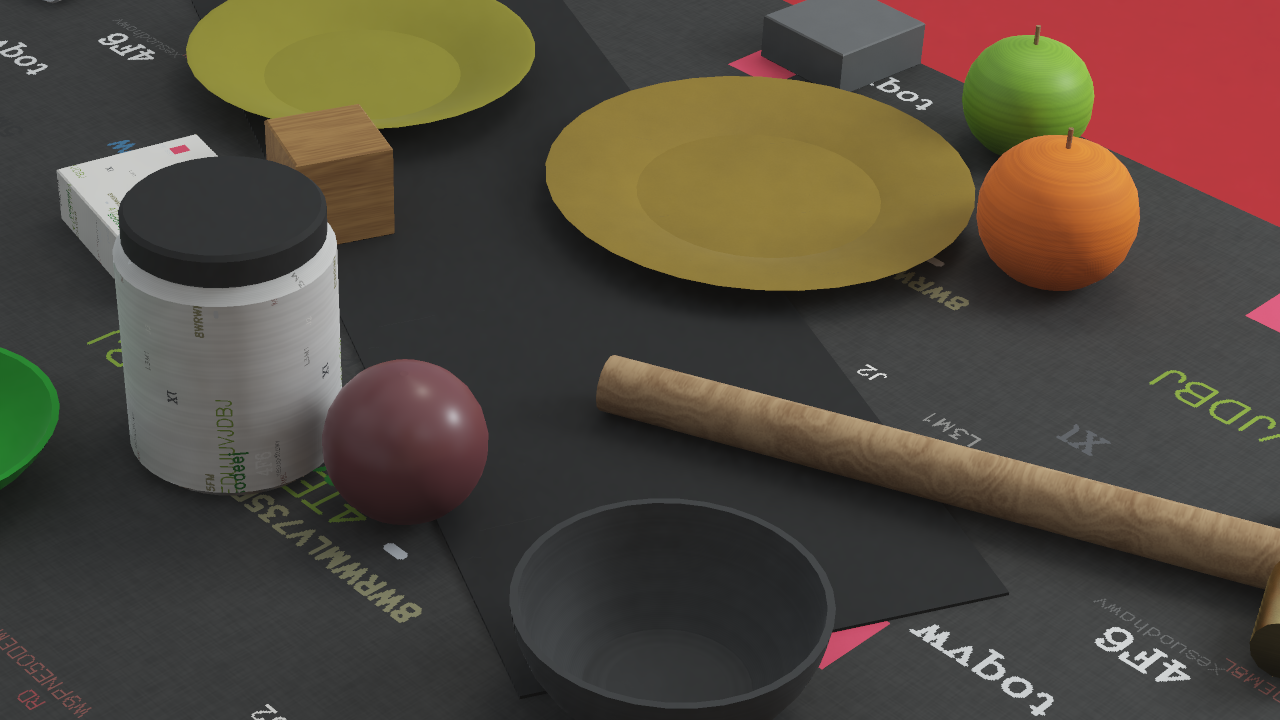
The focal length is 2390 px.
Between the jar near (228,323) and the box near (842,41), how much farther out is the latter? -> 36.8cm
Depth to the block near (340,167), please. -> 112.7cm
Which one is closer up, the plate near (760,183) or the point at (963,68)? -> the plate near (760,183)
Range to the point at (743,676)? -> 89.8cm
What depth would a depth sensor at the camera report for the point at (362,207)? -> 114.4cm
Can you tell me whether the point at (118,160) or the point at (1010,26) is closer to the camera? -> the point at (118,160)
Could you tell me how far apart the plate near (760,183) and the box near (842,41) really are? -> 13.4cm
